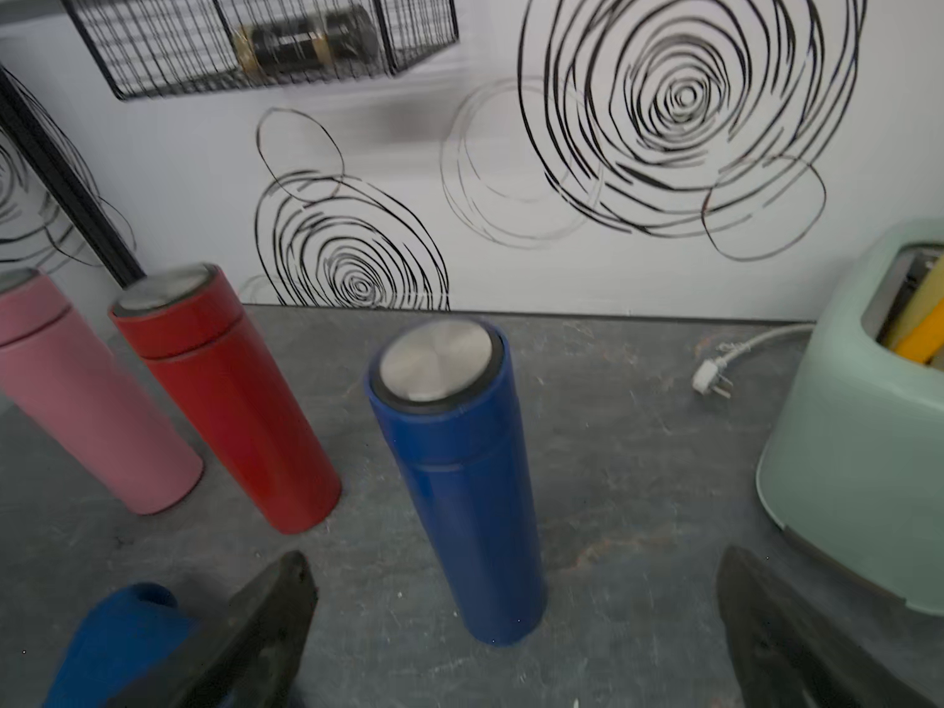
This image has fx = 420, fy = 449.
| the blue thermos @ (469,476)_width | 57 millimetres |
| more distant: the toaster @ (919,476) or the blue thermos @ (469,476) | the toaster |
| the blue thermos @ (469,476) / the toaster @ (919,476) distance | 240 millimetres |
